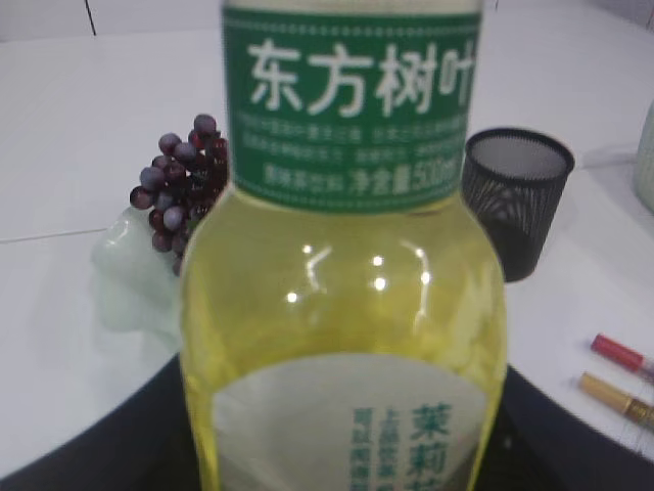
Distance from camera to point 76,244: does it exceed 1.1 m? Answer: No.
